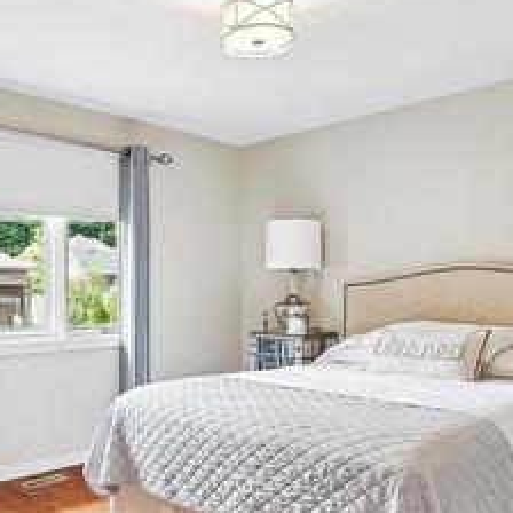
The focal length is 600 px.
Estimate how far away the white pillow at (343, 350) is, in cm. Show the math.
Opposite edges: (314, 364), (377, 336)
True size ≈ 42.9 cm
Size in the image = √((377 - 314)² + (364 - 336)²) = 69 px
Distance = focal length · true size / size in the image = 600 · 42.9 / 69 = 373.0 cm
